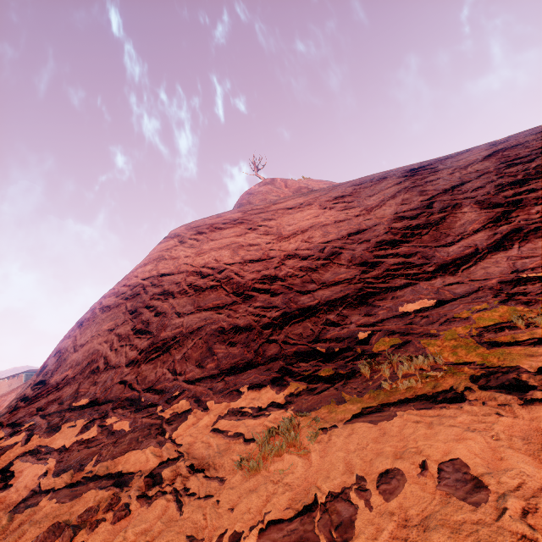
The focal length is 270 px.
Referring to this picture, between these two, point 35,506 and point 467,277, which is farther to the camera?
point 467,277

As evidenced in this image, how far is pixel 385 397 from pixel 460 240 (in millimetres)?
4437

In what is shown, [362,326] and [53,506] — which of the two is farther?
[362,326]

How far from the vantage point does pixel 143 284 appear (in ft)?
28.6

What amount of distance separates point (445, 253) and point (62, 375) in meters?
8.82

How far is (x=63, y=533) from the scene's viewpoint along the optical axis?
200 centimetres

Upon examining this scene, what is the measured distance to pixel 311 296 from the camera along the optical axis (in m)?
5.66

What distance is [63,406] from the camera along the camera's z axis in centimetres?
510

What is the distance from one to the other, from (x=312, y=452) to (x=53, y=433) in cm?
437

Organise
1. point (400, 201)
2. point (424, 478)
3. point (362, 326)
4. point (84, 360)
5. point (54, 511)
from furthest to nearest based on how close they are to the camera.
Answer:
1. point (400, 201)
2. point (84, 360)
3. point (362, 326)
4. point (54, 511)
5. point (424, 478)

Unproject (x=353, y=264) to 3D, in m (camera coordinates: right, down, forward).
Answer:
(1.92, -0.15, 6.30)

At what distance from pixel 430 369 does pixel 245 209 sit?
12527 mm

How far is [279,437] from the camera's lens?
231 centimetres

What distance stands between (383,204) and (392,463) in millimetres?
8081

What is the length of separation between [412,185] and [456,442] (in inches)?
346

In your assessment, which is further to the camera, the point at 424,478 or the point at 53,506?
the point at 53,506

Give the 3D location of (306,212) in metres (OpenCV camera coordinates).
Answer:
(1.38, -2.30, 10.61)

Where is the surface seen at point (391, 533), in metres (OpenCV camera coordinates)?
(0.58, 1.26, 1.29)

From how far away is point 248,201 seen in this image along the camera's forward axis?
24.9 m

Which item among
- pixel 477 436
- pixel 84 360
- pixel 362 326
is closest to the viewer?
pixel 477 436

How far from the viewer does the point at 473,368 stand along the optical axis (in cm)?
240

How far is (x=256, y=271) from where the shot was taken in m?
7.61

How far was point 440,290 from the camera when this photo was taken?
13.6 feet
